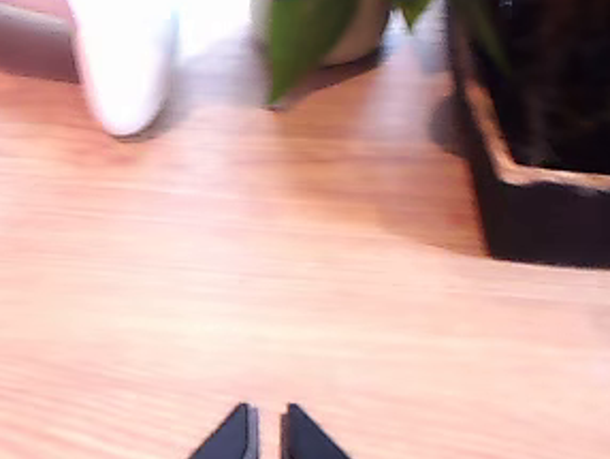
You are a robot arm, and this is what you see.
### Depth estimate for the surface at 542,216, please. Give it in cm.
31.6 centimetres.

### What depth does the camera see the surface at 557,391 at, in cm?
29.7 centimetres.

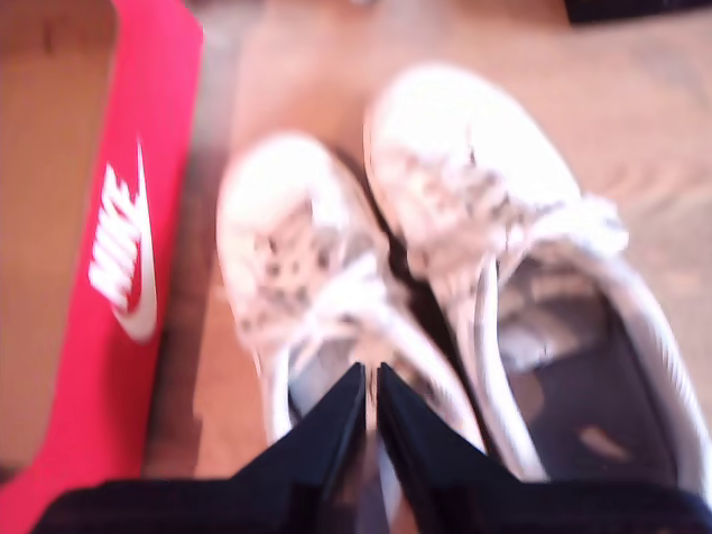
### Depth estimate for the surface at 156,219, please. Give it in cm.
31.0 centimetres.

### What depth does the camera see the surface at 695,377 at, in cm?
26.2 centimetres.

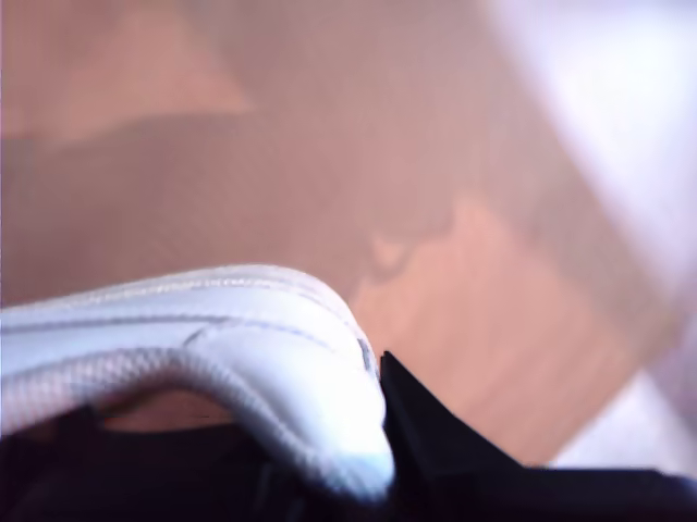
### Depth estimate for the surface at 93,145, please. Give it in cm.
19.9 centimetres.

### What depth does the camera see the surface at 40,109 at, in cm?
19.3 centimetres.

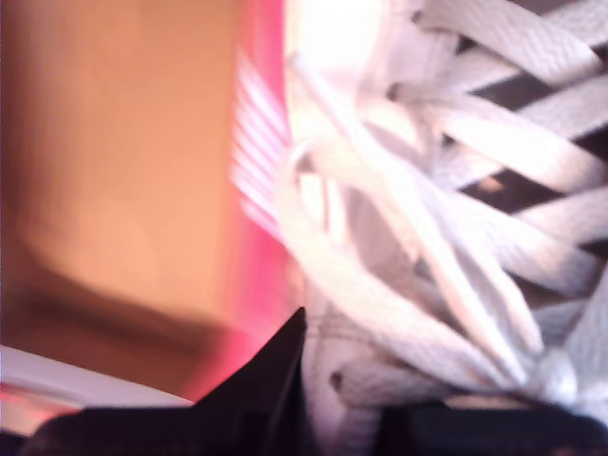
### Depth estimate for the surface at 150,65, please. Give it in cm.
29.2 centimetres.

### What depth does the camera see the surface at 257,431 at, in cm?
6.5 centimetres.

